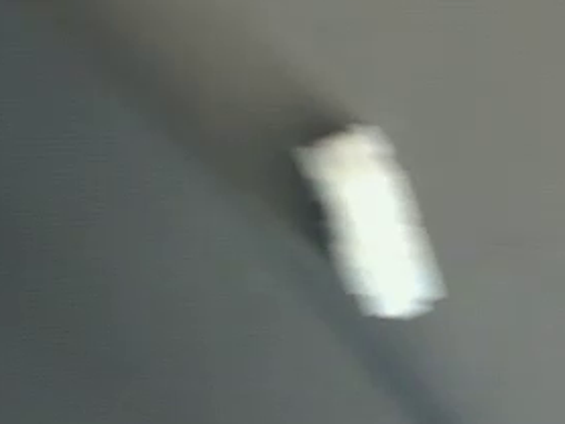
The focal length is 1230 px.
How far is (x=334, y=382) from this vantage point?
219 mm

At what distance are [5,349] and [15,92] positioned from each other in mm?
44

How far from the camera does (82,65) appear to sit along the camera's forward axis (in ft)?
0.64

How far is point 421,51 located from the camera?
20.1 cm

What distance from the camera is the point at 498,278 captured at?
0.22 metres

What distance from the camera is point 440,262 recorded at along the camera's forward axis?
0.703 feet

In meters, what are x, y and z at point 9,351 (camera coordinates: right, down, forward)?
(-0.045, 0.023, 0.209)

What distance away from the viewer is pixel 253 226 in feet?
0.68

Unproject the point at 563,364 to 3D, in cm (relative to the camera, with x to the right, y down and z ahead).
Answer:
(5.2, 2.8, 22.5)

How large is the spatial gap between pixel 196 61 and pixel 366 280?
4.4 cm

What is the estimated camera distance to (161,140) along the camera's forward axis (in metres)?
0.20

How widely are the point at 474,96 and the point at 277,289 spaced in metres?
0.05

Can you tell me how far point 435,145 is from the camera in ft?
0.68

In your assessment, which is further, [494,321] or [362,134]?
[494,321]

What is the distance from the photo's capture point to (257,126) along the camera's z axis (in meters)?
0.20

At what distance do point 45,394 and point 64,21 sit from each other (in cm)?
6.3

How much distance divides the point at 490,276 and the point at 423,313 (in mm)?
14

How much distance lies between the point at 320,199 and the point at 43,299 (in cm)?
4.8

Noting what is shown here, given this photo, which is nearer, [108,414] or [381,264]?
[381,264]

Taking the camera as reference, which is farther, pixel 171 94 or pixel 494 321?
pixel 494 321

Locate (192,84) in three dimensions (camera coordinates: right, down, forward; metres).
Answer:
(-0.014, -0.020, 0.198)
